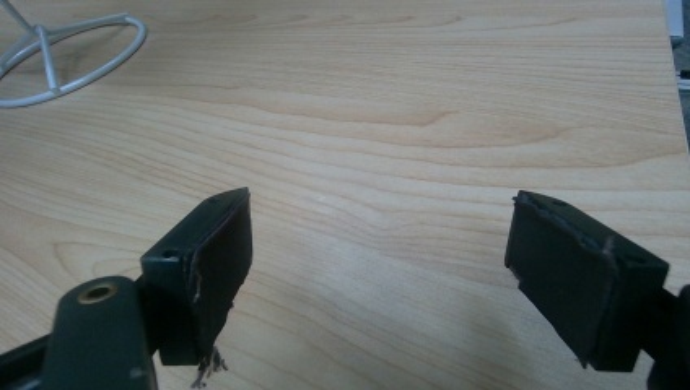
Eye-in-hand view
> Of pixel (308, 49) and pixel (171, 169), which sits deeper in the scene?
pixel (308, 49)
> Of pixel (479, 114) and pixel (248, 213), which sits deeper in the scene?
pixel (479, 114)
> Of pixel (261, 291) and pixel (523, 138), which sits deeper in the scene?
pixel (523, 138)
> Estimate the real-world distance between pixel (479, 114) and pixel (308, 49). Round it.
13 cm
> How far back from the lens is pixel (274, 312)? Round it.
13 cm
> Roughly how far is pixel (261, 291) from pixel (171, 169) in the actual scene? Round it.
10 cm
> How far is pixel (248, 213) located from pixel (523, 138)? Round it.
12 cm
